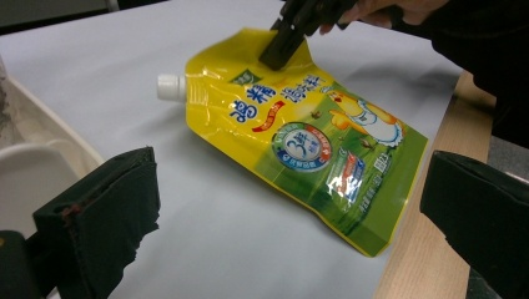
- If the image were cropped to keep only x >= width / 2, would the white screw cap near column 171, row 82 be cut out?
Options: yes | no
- yes
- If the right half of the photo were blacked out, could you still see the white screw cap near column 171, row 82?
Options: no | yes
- yes
